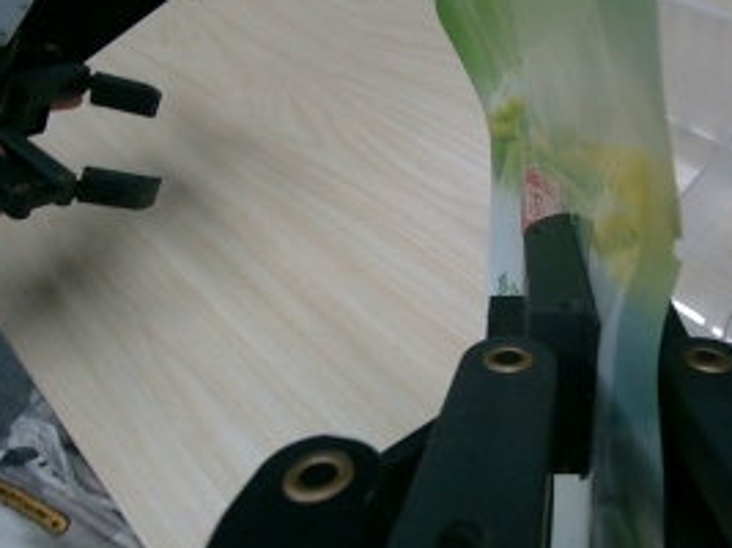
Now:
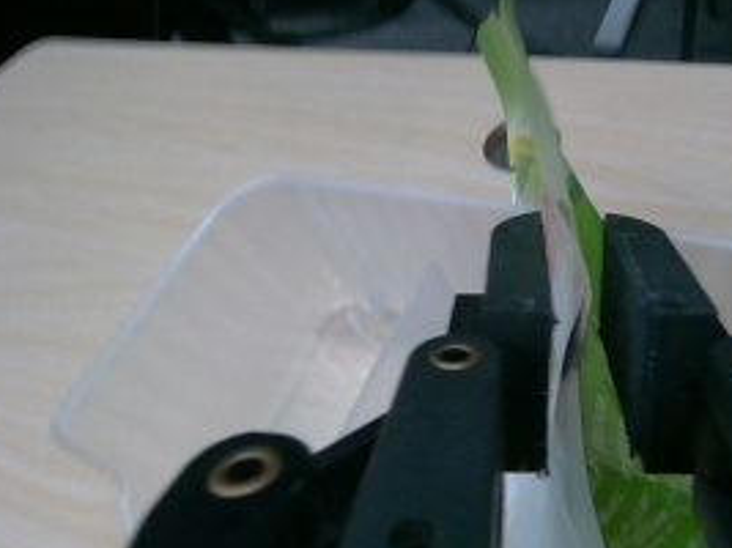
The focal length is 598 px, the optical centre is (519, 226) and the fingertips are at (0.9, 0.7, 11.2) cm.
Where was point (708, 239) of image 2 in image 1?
out of view
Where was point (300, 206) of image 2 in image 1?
[673, 23]
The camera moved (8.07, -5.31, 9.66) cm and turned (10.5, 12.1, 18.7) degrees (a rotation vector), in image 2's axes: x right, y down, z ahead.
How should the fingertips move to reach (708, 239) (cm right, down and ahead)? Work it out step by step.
Match in image 1: out of view, so can't triangulate
Depth by eye ≈ 20.0 cm
Right of the camera = (x - centre x) × depth / focal length = (708 - 519) × 20.0 / 598 = 6.3 cm
Down from the camera = (y - centre y) × depth / focal length = (239 - 226) × 20.0 / 598 = 0.4 cm
Offset = (right, down, depth) - fingertips = (6.3, 0.4, 20.0) - (0.9, 0.7, 11.2) = (5.4, -0.3, 8.8) cm
Would closing now pinch that exact spot? no
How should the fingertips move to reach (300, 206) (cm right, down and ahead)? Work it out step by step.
Match in image 1: (673, 23)
Lens distortion: small
Corrected for the turn = (673, 23) rotated by (-10.5, -12.1, -18.7) degrees = (491, 125)
Disparity in x = 491 - 300 = 191 px
Pixels from centre = 491 - 519 = -28 px
Depth = (focal length × move right - pixels from centre × move ahead) / disparity = (598 × 8.07 - (-28) × 9.66) / 191 = (4825.86 - (-270.48)) / 191 = 5096.34 / 191 = 26.7 cm
Right of the camera = (x - centre x) × depth / focal length = (300 - 519) × 26.7 / 598 = -9.8 cm
Down from the camera = (y - centre y) × depth / focal length = (206 - 226) × 26.7 / 598 = -0.9 cm
Offset = (right, down, depth) - fingertips = (-9.8, -0.9, 26.7) - (0.9, 0.7, 11.2) = (-10.7, -1.6, 15.5) cm
Would closing now pinch that exact spot? no
